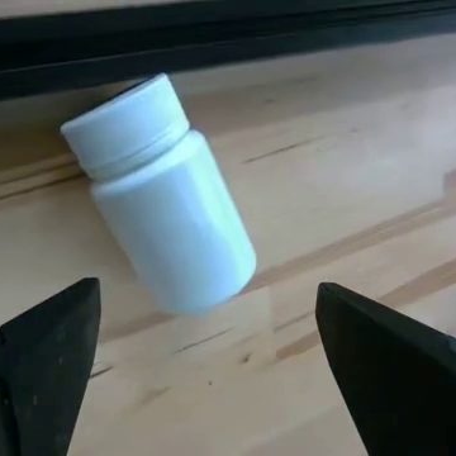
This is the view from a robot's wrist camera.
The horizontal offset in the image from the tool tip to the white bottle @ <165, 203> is 1.4 cm left.
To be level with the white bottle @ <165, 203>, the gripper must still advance 1.9 cm.
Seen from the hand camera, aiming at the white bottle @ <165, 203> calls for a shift up.
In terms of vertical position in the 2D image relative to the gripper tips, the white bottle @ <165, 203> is further up.
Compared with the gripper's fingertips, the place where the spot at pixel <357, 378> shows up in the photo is lower.
